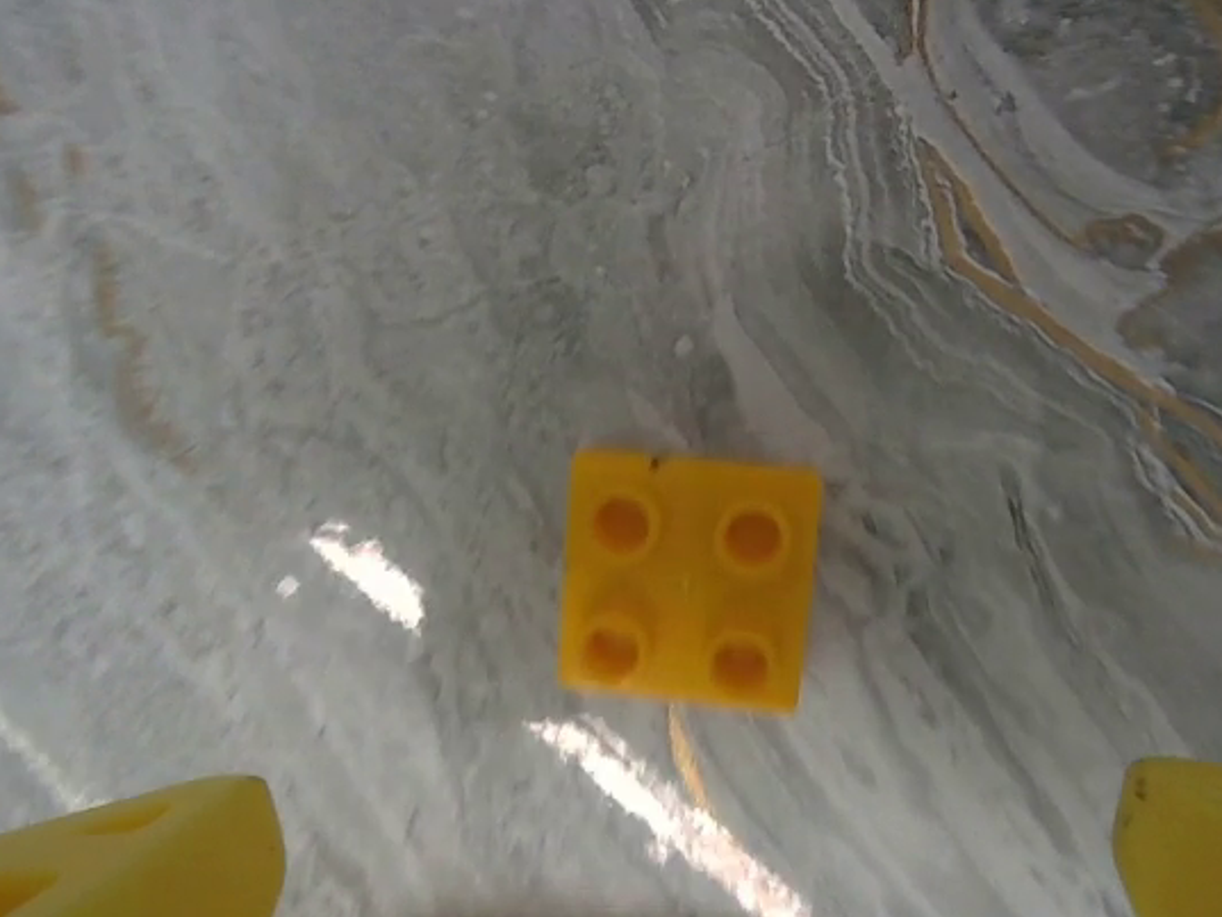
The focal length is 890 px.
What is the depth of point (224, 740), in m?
0.133
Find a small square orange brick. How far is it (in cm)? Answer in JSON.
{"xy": [690, 576], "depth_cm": 11.1}
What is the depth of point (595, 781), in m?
0.128
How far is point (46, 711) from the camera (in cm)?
13.5
